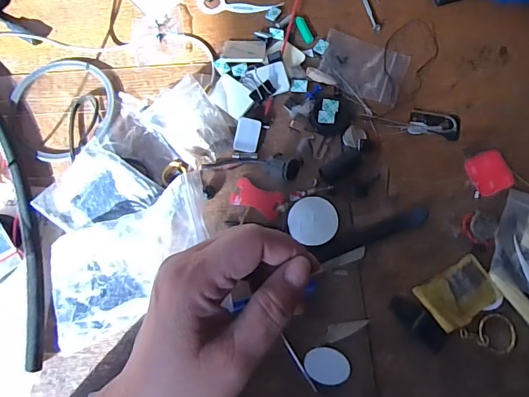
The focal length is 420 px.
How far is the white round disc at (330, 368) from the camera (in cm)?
28.7
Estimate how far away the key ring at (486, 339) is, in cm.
29.4
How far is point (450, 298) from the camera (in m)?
0.287
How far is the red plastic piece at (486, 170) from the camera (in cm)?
32.8
